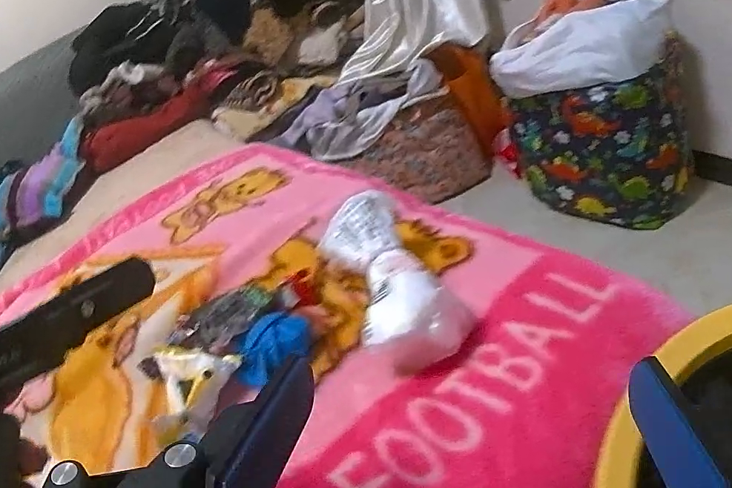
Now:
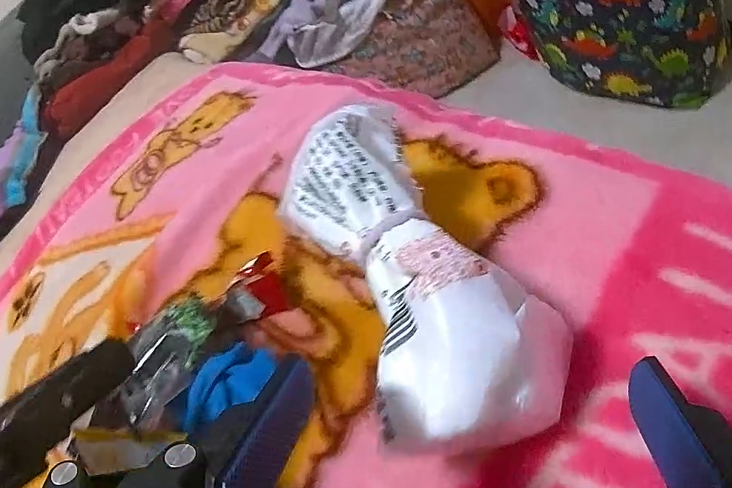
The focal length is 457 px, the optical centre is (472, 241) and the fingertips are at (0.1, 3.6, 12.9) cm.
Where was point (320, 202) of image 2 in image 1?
[349, 237]
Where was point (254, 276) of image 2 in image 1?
[295, 281]
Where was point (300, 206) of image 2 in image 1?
[336, 239]
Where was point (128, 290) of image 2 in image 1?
[198, 281]
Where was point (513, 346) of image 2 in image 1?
[435, 299]
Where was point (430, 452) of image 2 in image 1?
[388, 365]
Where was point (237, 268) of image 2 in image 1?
[283, 277]
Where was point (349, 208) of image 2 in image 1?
[364, 241]
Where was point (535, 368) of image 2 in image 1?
[445, 316]
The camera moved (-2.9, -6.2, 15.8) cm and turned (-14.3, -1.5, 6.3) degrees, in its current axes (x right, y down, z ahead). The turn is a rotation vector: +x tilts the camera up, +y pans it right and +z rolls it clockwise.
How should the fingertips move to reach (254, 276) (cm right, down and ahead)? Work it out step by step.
Same point in image 1: (295, 281)
Lens distortion: significant, but it mostly cancels in the depth
Corrected for the turn = (295, 281) rotated by (14.3, 1.5, -6.3) degrees = (307, 185)
Shift in y = 185 − 276 = -91 px
Pixels from centre = 185 − 241 = -56 px
Depth = (focal length × move down − pixels from centre × move ahead) ÷ shift = (457 × (-6.2) − (-56) × 15.8) ÷ (-91) = (-2833.4 − (-884.8)) ÷ (-91) = -1948.6 ÷ (-91) = 21.4 cm
Right of the camera ≈ -11.2 cm
Down from the camera ≈ 1.7 cm
From the fingertips = (right, down, depth) − fingertips = (-11.2, 1.7, 21.4) − (0.1, 3.6, 12.9) = (-11.3, -1.9, 8.5) cm
Between the fingers? no
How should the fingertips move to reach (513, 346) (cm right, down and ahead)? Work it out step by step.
Same point in image 1: (435, 299)
Lens distortion: small
Corrected for the turn = (435, 299) rotated by (14.3, 1.5, -6.3) degrees = (447, 188)
Shift in y = 188 − 346 = -158 px
Pixels from centre = 188 − 241 = -53 px
Depth = (focal length × move down − pixels from centre × move ahead) ÷ shift = (457 × (-6.2) − (-53) × 15.8) ÷ (-158) = (-2833.4 − (-837.4)) ÷ (-158) = -1996 ÷ (-158) = 12.6 cm
Right of the camera = (x − centre x) × depth ÷ focal length = (513 − 472) × 12.6 ÷ 457 = 1.1 cm
Down from the camera = (y − centre y) × depth ÷ focal length = (346 − 241) × 12.6 ÷ 457 = 2.9 cm
From the fingertips = (right, down, depth) − fingertips = (1.1, 2.9, 12.6) − (0.1, 3.6, 12.9) = (1.0, -0.7, -0.3) cm
Between the fingers? yes
